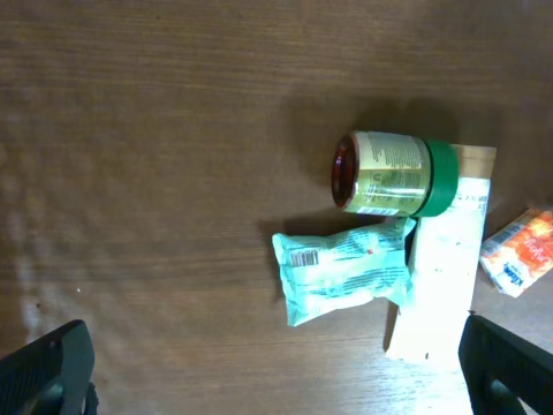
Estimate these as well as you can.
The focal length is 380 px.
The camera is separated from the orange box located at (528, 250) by 34.3 cm.
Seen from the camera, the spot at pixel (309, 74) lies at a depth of 33.1 cm.
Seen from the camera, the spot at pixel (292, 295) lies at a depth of 32.4 cm.
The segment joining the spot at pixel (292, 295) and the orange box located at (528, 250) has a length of 22.4 cm.
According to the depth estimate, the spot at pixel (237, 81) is 32.5 cm from the camera.
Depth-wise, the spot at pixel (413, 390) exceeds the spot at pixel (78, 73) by 6.9 cm.
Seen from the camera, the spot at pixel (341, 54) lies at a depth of 33.2 cm.
